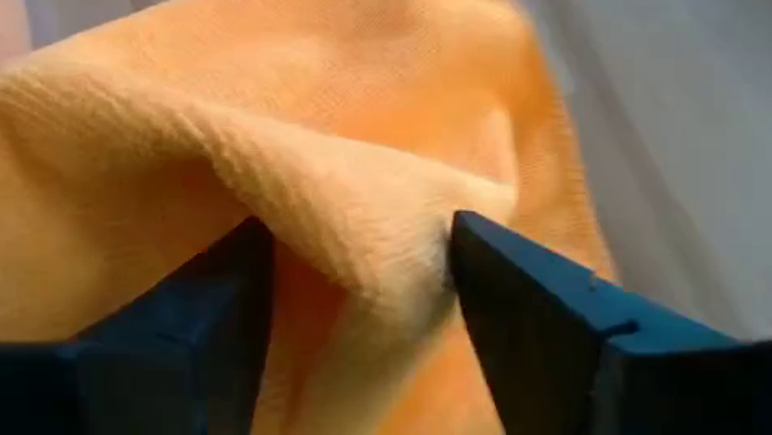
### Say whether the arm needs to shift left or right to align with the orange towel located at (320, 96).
left

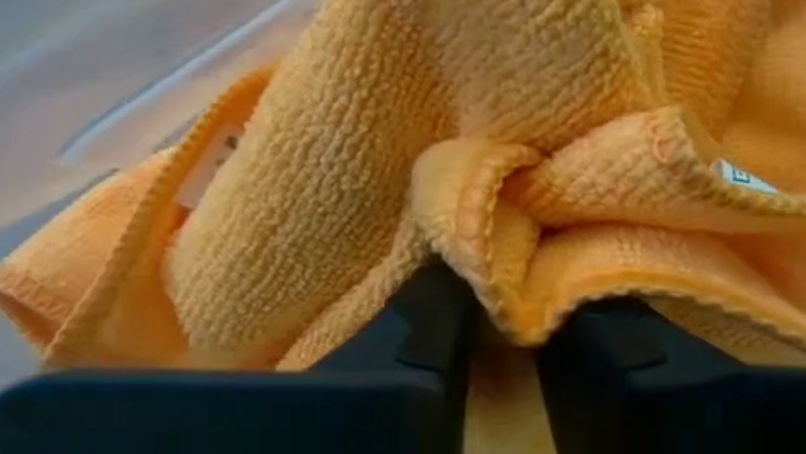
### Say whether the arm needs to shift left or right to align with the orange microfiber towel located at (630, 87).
right

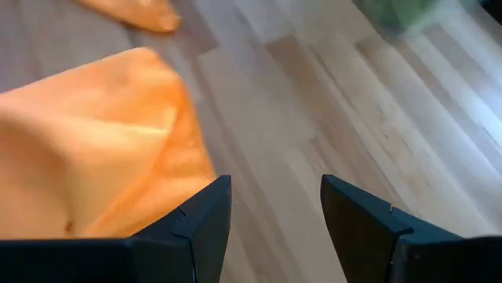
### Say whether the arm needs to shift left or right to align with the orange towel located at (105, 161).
left

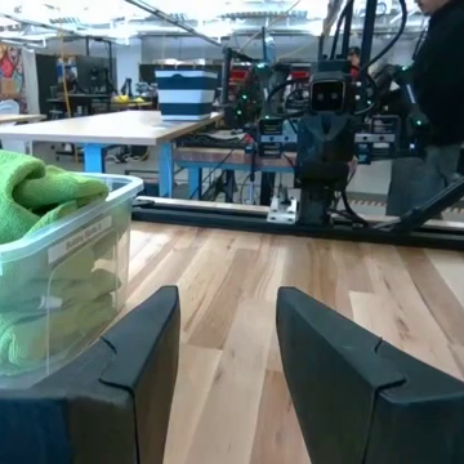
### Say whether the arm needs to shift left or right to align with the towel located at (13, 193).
left

